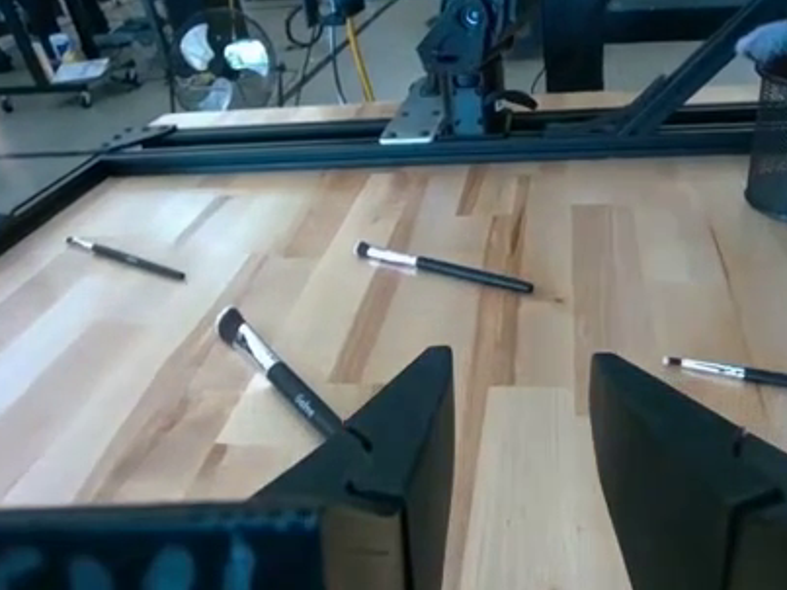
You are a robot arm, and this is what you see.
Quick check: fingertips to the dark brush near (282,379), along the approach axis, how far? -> About 19.6 cm along the axis.
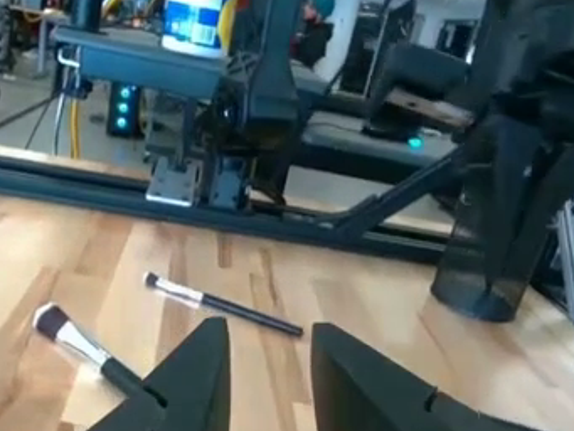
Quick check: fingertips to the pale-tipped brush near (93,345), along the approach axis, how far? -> About 21.0 cm along the axis.
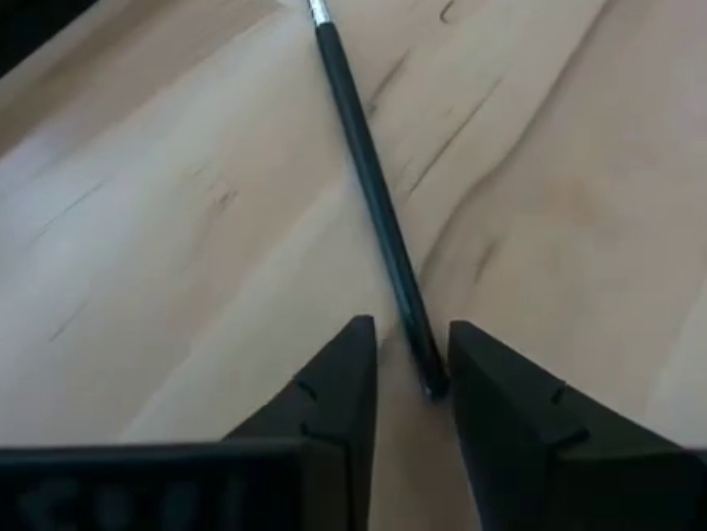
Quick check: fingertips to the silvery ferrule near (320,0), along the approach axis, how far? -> About 7.3 cm along the axis.
